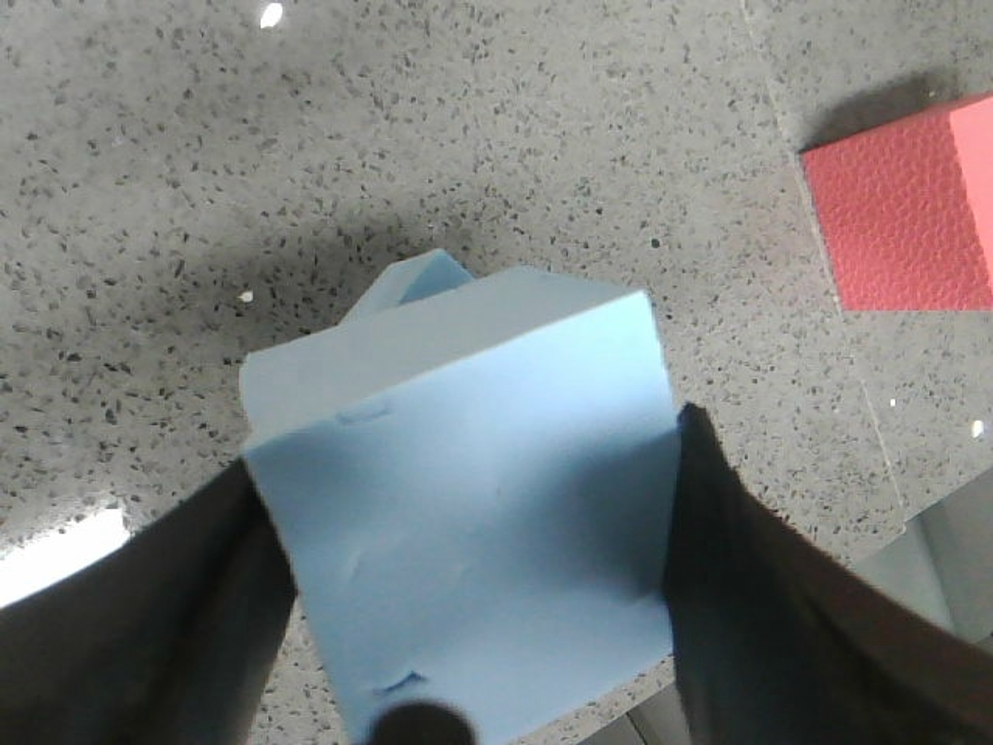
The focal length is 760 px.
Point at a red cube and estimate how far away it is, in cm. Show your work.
Location: (902, 190)
Endpoints: (897, 121), (897, 309)
Size in the image = 309 - 121 = 188 px
Actual size ≈ 6.2 cm
Distance = focal length × actual size / size in the image = 760 × 6.2 / 188 = 25.1 cm
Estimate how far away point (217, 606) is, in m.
0.087
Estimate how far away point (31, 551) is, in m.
0.197
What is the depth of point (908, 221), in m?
0.240
